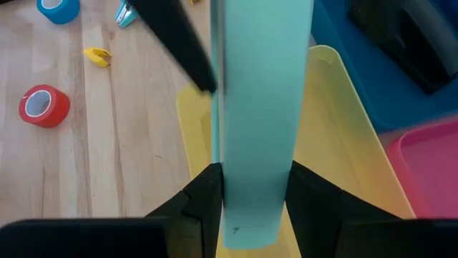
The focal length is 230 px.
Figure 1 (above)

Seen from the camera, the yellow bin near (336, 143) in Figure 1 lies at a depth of 11.3 inches.
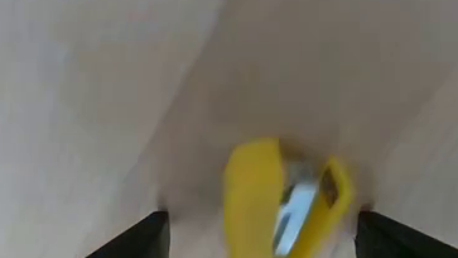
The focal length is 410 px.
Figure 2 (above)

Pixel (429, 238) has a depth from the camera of 3.4 inches.
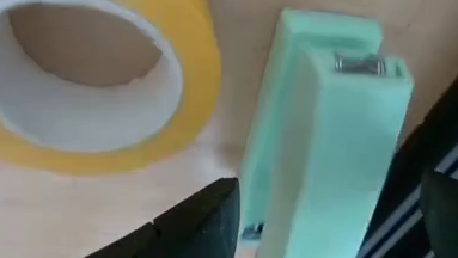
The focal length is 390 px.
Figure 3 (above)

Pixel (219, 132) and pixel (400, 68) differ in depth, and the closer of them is pixel (400, 68).
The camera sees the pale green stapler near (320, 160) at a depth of 4.0 inches.
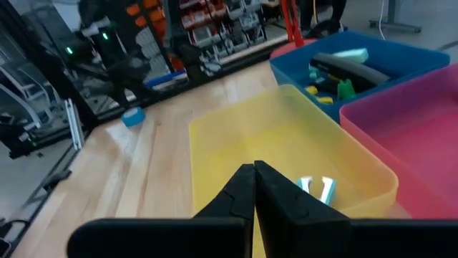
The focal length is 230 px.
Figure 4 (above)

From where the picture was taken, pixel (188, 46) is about 25.6 inches away.
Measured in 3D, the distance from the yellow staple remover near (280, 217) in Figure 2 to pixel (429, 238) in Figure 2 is 1.3 inches.
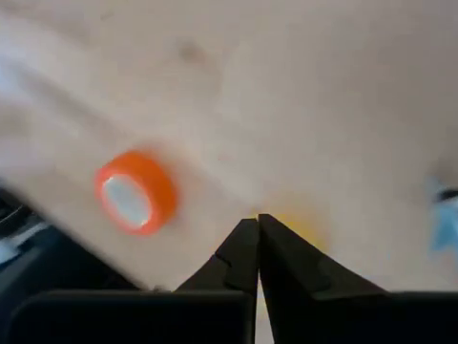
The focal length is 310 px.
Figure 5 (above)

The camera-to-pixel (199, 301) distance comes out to 1.4 inches.
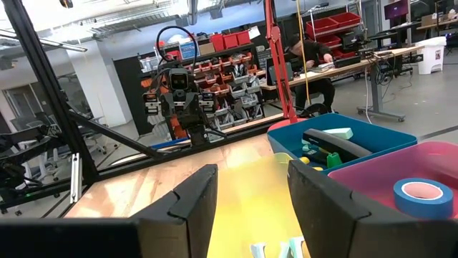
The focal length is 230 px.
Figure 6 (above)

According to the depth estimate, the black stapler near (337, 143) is 17.7 inches from the camera.
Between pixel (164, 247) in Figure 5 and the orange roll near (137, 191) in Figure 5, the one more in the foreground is the orange roll near (137, 191) in Figure 5.
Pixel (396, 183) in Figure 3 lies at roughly 6.8 inches from the camera.
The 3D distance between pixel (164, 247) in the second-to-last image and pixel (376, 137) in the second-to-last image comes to 8.1 inches.
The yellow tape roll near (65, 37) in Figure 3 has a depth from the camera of 4.4 inches.
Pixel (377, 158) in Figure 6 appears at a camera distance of 13.5 inches.
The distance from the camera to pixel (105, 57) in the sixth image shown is 182.8 inches.
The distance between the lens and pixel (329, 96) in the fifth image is 5.8 inches.
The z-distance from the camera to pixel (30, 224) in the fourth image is 16.6 inches.
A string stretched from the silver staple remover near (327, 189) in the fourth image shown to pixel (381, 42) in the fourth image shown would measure 12.5 inches.
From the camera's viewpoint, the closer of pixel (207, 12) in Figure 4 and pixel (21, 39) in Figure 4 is pixel (21, 39) in Figure 4.
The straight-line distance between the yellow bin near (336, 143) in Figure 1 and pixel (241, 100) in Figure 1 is 9.6 inches.
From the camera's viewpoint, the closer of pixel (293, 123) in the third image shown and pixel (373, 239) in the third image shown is pixel (293, 123) in the third image shown.
